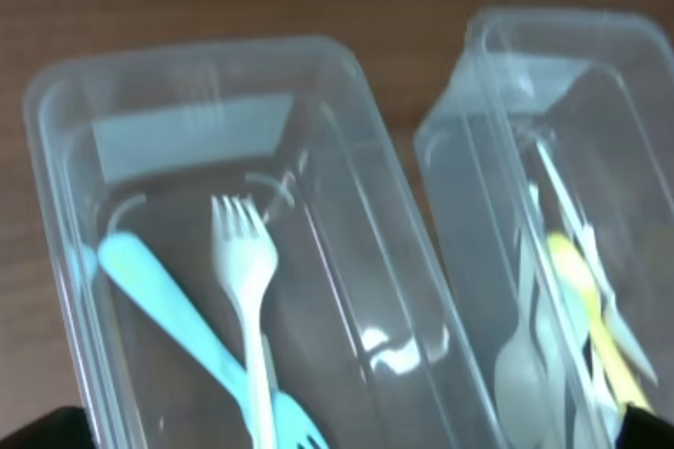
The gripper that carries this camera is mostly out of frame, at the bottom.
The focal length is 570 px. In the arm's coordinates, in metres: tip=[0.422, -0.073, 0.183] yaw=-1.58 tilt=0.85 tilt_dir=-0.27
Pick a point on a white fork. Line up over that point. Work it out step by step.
White fork: at (244, 253)
Spot straight below the gripper: (235, 441)
Error right in the image: about -0.003 m
Error up in the image: about 0.096 m
Image right, in the arm's axes = (cos(yaw), sin(yaw)) = (cos(-1.58), sin(-1.58)) = (-0.009, -1.000)
Image up, in the arm's axes = (-sin(yaw), cos(yaw)) = (1.000, -0.009)
Move = error right * image right + error up * image up = -0.003 * (-0.009, -1.000) + 0.096 * (1.000, -0.009) = (0.096, 0.002) m
Target = tip + move = (0.422, -0.073) + (0.096, 0.002) = (0.518, -0.071) m
Distance to move = sqrt(0.096^2 + 0.002^2) = 0.096 m
Lined up before moving (within 0.02 m)? 0.096 >= 0.02, so no
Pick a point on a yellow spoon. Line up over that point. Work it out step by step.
Yellow spoon: at (573, 270)
Spot straight below the gripper: (235, 441)
Error right in the image: about 0.199 m
Error up in the image: about 0.103 m
Image right, in the arm's axes = (cos(yaw), sin(yaw)) = (cos(-1.58), sin(-1.58)) = (-0.009, -1.000)
Image up, in the arm's axes = (-sin(yaw), cos(yaw)) = (1.000, -0.009)
Move = error right * image right + error up * image up = 0.199 * (-0.009, -1.000) + 0.103 * (1.000, -0.009) = (0.101, -0.200) m
Target = tip + move = (0.422, -0.073) + (0.101, -0.200) = (0.523, -0.273) m
Distance to move = sqrt(0.101^2 + (-0.200)^2) = 0.224 m
Lined up before moving (within 0.02 m)? 0.224 >= 0.02, so no
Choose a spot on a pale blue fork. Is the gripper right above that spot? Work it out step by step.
Pale blue fork: at (136, 270)
Spot straight below the gripper: (235, 441)
Error right in the image: about -0.055 m
Error up in the image: about 0.077 m
Image right, in the arm's axes = (cos(yaw), sin(yaw)) = (cos(-1.58), sin(-1.58)) = (-0.009, -1.000)
Image up, in the arm's axes = (-sin(yaw), cos(yaw)) = (1.000, -0.009)
Move = error right * image right + error up * image up = -0.055 * (-0.009, -1.000) + 0.077 * (1.000, -0.009) = (0.077, 0.054) m
Target = tip + move = (0.422, -0.073) + (0.077, 0.054) = (0.499, -0.019) m
Distance to move = sqrt(0.077^2 + 0.054^2) = 0.094 m
Lined up (within 0.02 m)? 0.094 >= 0.02, so no
